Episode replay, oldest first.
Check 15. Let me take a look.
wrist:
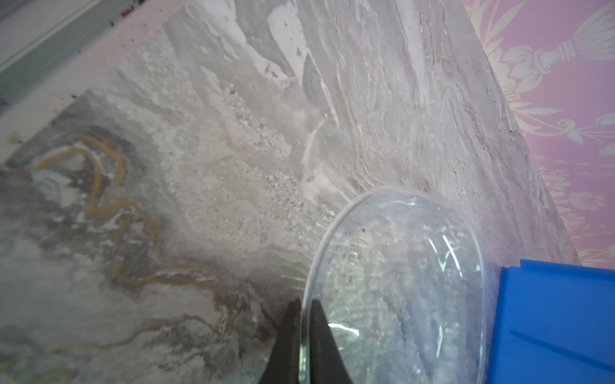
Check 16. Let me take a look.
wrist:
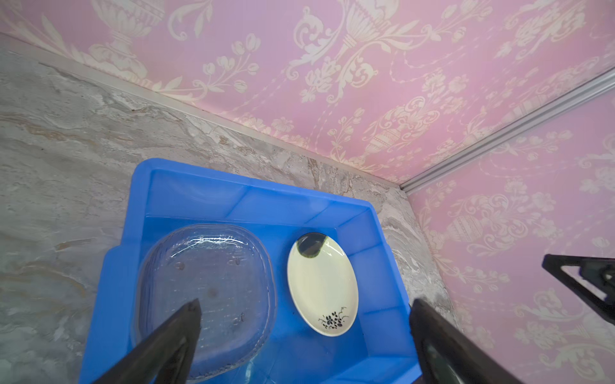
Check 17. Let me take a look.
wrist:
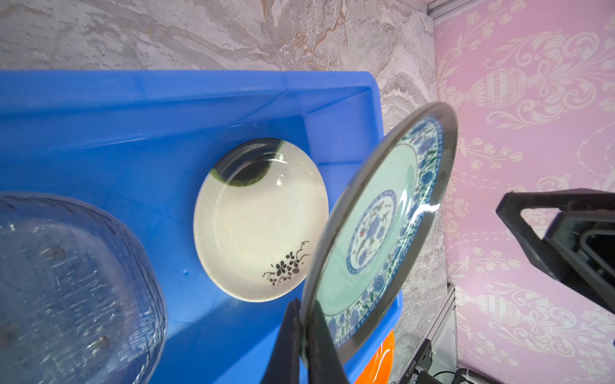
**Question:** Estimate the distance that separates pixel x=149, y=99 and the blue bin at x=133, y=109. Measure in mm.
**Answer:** It comes to 13 mm.

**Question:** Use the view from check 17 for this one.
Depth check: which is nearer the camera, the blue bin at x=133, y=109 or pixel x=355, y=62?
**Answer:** The blue bin at x=133, y=109.

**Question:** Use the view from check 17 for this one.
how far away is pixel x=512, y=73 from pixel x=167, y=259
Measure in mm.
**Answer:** Roughly 705 mm in a straight line.

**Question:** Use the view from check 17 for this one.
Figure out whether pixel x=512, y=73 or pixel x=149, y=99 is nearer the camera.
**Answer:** The nearer one is pixel x=149, y=99.

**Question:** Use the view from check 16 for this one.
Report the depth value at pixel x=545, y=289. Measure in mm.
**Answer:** Its depth is about 555 mm.

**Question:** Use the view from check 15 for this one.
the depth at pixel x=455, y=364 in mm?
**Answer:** It's about 168 mm away.

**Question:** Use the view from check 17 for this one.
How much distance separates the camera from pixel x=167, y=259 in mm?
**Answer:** The camera is 175 mm from pixel x=167, y=259.

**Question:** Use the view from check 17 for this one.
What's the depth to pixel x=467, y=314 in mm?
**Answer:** The camera is 680 mm from pixel x=467, y=314.

